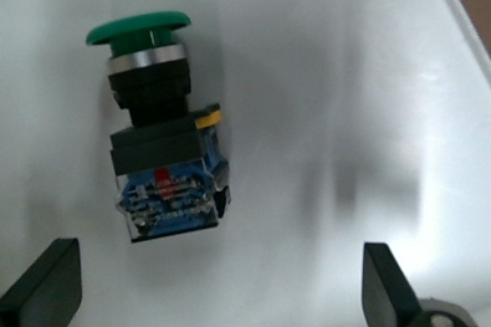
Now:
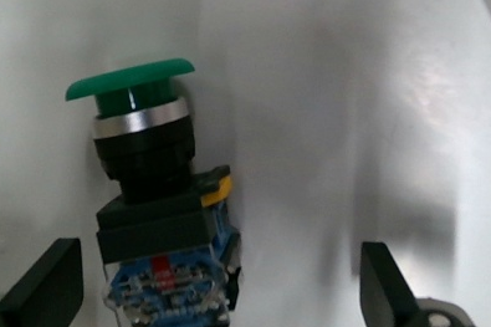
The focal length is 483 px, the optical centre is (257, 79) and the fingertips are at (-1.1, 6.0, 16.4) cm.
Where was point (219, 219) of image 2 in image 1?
[210, 143]
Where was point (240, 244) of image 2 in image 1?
[228, 169]
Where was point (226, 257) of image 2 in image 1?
[216, 174]
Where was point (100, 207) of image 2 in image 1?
[112, 132]
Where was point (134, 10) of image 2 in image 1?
out of view
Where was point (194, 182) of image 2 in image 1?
[190, 111]
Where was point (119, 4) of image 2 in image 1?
out of view
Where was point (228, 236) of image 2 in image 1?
[217, 161]
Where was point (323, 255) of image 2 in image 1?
[304, 187]
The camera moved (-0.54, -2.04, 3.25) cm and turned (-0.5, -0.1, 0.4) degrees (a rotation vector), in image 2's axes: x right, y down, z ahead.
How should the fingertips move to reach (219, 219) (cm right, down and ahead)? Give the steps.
Same point in image 1: (210, 143)
Lens distortion: small
Without the rotation = (210, 143) rotated by (0.5, 0.1, -0.4) degrees = (211, 139)
Parallax in y = 139 - 219 = -80 px
Pixels from centre = 139 - 79 = 60 px
Depth = (focal length · move down - pixels from centre · move ahead) / parallax = (483 · (-2.04) - 60 · 3.25) / (-80) = (-985.32 - 195) / (-80) = -1180.32 / (-80) = 14.8 cm
Right of the camera = (x - centre x) · depth / focal length = (219 - 257) · 14.8 / 483 = -1.2 cm
Down from the camera = (y - centre y) · depth / focal length = (219 - 79) · 14.8 / 483 = 4.3 cm
From the fingertips = (right, down, depth) - fingertips = (-1.2, 4.3, 14.8) - (-1.1, 6.0, 16.4) = (-0.1, -1.7, -1.6) cm
Between the fingers? no
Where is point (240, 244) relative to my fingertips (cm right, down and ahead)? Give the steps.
Same point in image 1: (228, 169)
Lens distortion: small
Without the rotation = (228, 169) rotated by (0.5, 0.1, -0.4) degrees = (230, 165)
Parallax in y = 165 - 244 = -79 px
Pixels from centre = 165 - 79 = 86 px
Depth = (focal length · move down - pixels from centre · move ahead) / parallax = (483 · (-2.04) - 86 · 3.25) / (-79) = (-985.32 - 279.5) / (-79) = -1264.82 / (-79) = 16.0 cm
Right of the camera = (x - centre x) · depth / focal length = (240 - 257) · 16.0 / 483 = -0.6 cm
Down from the camera = (y - centre y) · depth / focal length = (244 - 79) · 16.0 / 483 = 5.5 cm
From the fingertips = (right, down, depth) - fingertips = (-0.6, 5.5, 16.0) - (-1.1, 6.0, 16.4) = (0.5, -0.5, -0.4) cm
Between the fingers? yes
